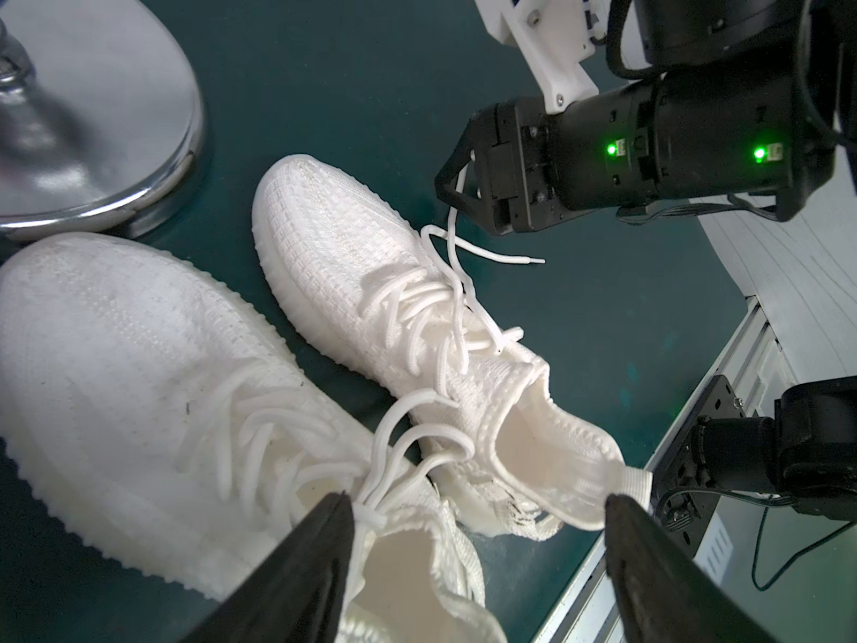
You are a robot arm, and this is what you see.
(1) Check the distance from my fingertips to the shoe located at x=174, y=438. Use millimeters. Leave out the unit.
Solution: 121
